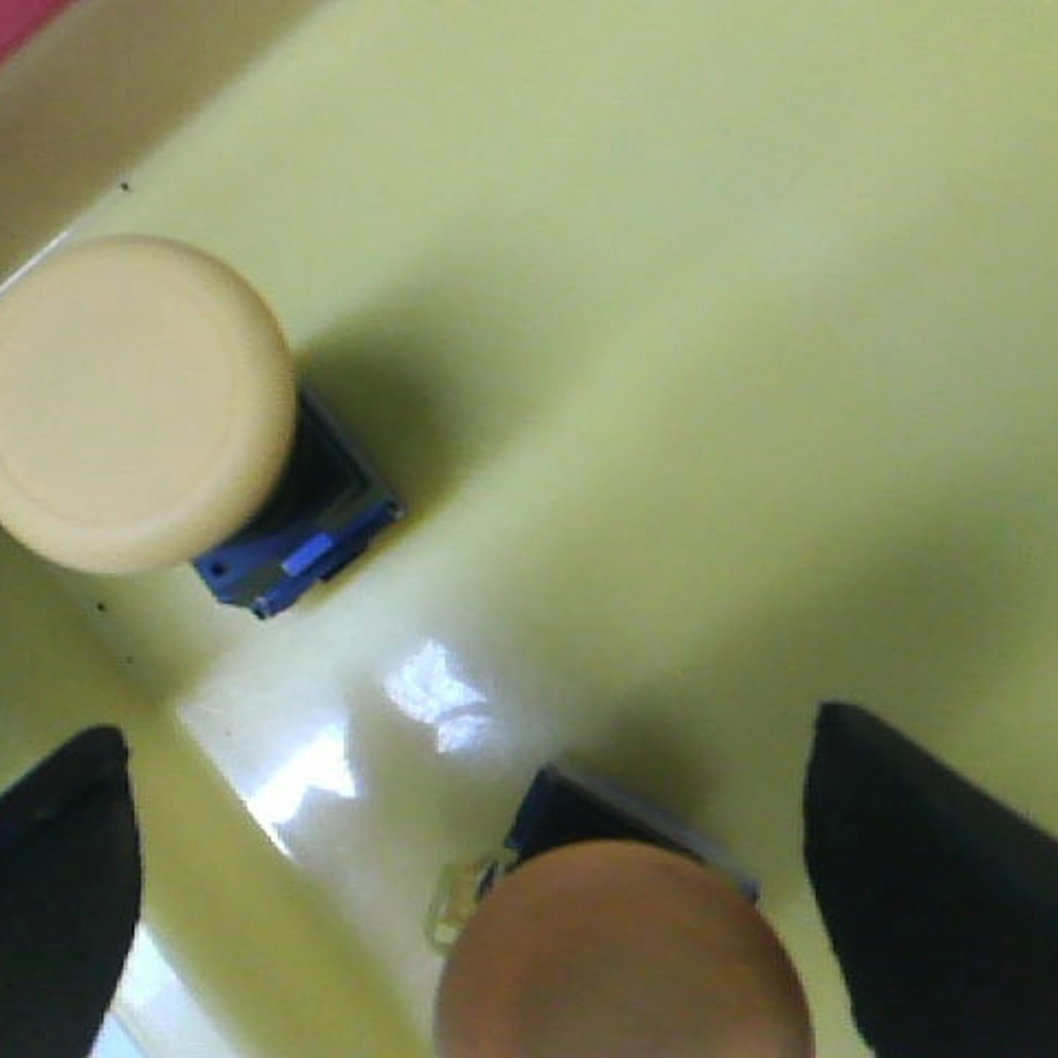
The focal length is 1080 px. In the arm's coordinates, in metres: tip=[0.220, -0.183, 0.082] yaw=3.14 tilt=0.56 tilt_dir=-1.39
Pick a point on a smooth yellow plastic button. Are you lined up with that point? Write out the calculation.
Smooth yellow plastic button: at (128, 397)
Where the gripper would land: (532, 773)
Offset right in the picture ≈ -0.039 m
Offset up in the picture ≈ 0.045 m
Picture right, in the arm's axes = (cos(yaw), sin(yaw)) = (cos(3.14), sin(3.14)) = (-1.000, 0.002)
Picture up, in the arm's axes = (-sin(yaw), cos(yaw)) = (-0.002, -1.000)
Move = offset right · picture right + offset up · picture up = -0.039 · (-1.000, 0.002) + 0.045 · (-0.002, -1.000) = (0.039, -0.045) m
New position = tip + move = (0.220, -0.183) + (0.039, -0.045) = (0.259, -0.228) m
Distance to move = √(0.039² + (-0.045)²) = 0.060 m
Lined up (within 0.02 m)? 0.060 ≥ 0.02, so no
